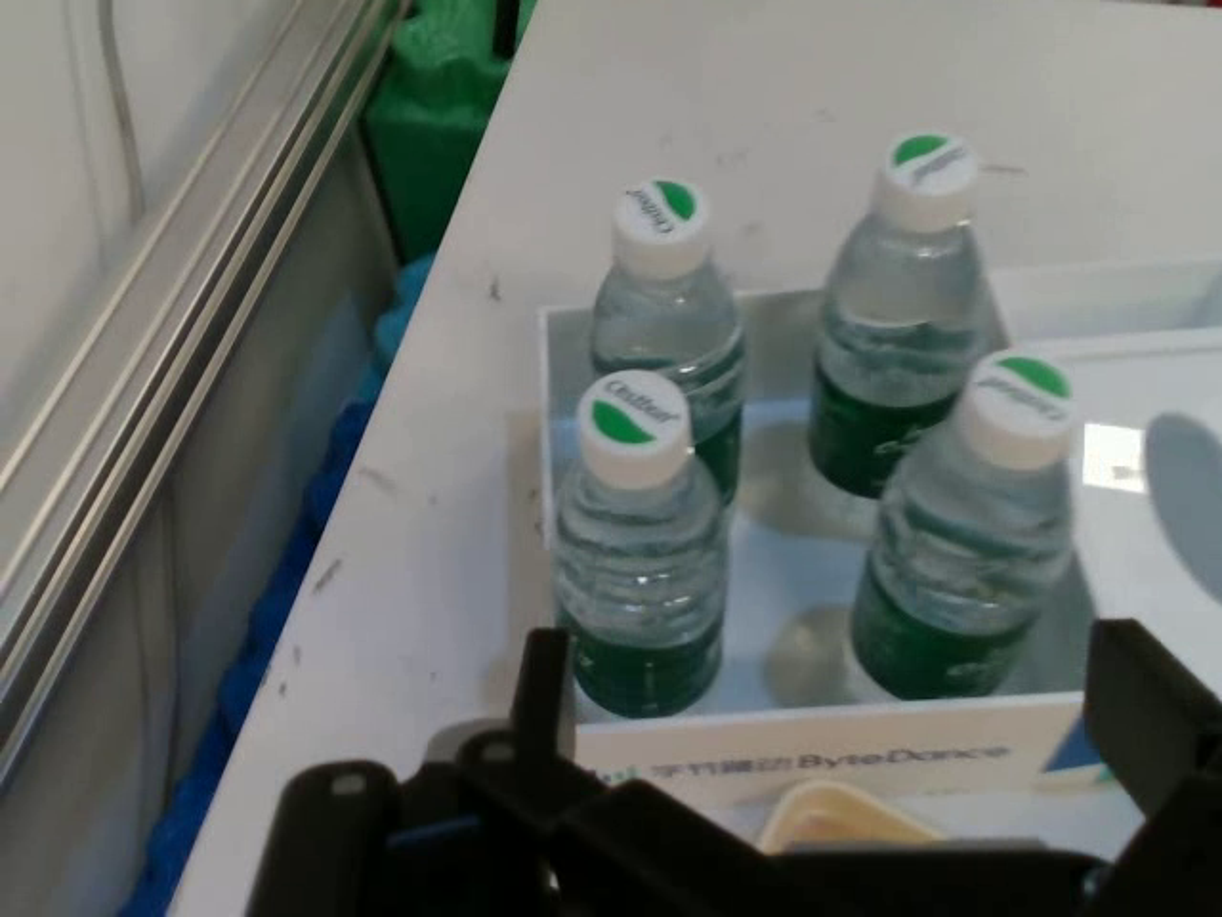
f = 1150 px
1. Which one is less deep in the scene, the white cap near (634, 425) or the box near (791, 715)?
white cap
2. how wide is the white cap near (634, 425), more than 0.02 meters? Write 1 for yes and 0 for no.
1
